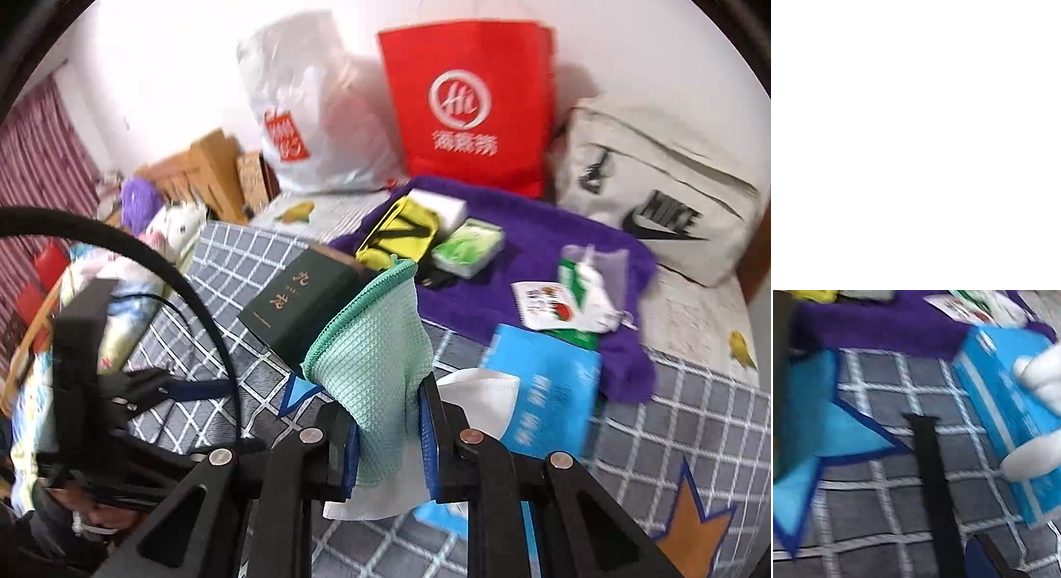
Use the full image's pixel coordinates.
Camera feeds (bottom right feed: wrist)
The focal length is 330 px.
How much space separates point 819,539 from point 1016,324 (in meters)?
0.29

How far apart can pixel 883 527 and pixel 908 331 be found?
6.28 inches

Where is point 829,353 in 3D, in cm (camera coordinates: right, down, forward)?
(-6.8, -6.5, 24.9)

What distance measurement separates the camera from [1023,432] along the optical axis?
0.733 ft

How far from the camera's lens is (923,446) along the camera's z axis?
9.18 inches

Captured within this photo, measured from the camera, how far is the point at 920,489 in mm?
211

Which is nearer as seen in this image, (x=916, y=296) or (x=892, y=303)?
(x=892, y=303)

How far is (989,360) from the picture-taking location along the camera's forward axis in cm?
24.7

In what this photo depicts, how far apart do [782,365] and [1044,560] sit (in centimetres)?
21.7

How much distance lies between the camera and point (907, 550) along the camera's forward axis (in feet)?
0.60

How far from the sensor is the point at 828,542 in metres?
0.17

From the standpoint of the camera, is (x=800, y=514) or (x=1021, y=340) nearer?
(x=800, y=514)

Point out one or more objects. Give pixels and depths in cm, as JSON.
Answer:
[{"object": "black strip", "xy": [938, 503], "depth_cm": 21.0}]

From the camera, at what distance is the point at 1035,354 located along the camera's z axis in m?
0.25

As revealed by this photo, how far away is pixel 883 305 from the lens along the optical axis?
0.30m

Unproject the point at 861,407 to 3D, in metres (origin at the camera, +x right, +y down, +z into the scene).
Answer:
(-0.040, -0.019, 0.232)

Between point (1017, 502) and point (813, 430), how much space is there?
15.5 cm

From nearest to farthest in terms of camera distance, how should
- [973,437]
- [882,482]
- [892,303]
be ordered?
[882,482], [973,437], [892,303]
